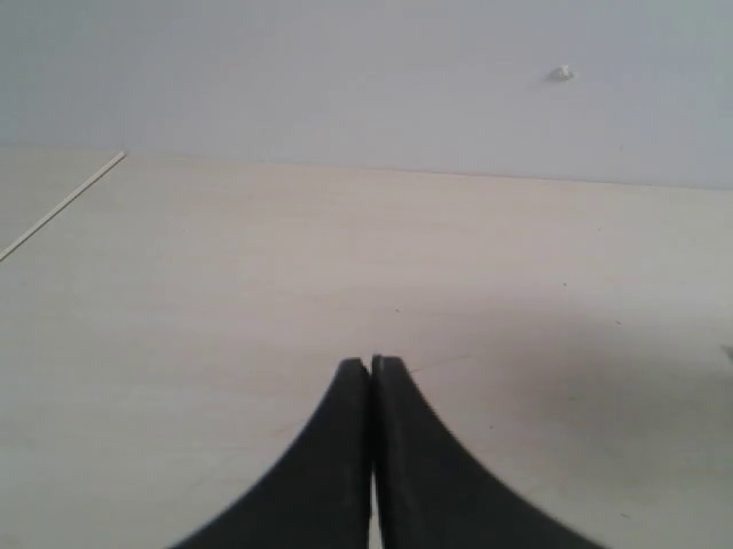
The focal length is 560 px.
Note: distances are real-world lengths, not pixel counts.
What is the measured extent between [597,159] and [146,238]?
50.3 cm

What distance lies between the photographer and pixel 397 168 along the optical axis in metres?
0.685

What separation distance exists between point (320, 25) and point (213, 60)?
12.6 cm

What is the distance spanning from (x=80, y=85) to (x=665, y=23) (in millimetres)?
635

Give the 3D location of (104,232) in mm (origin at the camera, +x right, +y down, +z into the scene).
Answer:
(-248, -16, 543)

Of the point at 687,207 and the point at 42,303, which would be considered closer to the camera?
the point at 42,303

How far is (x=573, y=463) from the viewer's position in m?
0.331

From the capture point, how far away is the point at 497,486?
0.071 meters

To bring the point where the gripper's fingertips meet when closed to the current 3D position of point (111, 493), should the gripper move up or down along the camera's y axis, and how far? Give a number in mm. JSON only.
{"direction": "down", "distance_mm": 100}

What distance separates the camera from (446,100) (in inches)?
24.91

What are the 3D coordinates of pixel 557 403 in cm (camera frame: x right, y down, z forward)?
(12.6, 10.1, 37.0)

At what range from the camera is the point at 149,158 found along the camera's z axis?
0.698 metres

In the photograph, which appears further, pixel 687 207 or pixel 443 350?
pixel 687 207

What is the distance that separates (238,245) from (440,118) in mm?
278

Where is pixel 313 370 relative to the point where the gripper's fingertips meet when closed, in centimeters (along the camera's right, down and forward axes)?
(-3.7, 5.2, 27.1)

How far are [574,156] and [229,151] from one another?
1.345 ft

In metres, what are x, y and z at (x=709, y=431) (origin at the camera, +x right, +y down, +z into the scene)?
(0.214, 0.113, 0.353)

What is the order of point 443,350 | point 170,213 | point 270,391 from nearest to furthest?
point 270,391 < point 443,350 < point 170,213

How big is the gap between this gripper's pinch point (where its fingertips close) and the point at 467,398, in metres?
0.269

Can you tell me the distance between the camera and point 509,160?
670 millimetres

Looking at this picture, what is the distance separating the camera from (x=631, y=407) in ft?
1.207

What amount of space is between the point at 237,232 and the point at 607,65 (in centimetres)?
42.3

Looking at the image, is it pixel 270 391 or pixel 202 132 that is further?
pixel 202 132

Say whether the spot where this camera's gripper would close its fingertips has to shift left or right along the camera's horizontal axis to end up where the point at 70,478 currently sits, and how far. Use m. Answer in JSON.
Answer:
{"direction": "left", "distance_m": 0.165}

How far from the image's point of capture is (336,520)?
0.063 meters

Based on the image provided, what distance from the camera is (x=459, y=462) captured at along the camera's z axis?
0.077m

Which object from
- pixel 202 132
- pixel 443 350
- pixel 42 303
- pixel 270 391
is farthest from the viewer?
pixel 202 132
